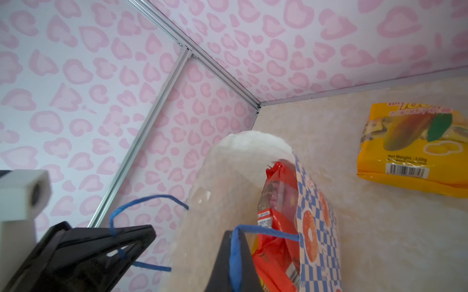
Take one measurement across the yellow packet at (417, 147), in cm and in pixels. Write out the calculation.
Physical size ≈ 13.7 cm
Edges: (410, 188), (425, 104)
Size in the image = √((425 - 410)² + (188 - 104)²) = 85 px
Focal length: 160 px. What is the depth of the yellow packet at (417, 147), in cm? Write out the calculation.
Depth = focal length × physical size / size in the image = 160 × 13.7 / 85 = 25.8 cm
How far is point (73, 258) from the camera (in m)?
0.143
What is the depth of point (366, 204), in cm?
32.9
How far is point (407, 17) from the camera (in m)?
0.297
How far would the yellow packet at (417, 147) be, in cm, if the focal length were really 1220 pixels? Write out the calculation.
Depth = focal length × physical size / size in the image = 1220 × 13.7 / 85 = 196.6 cm
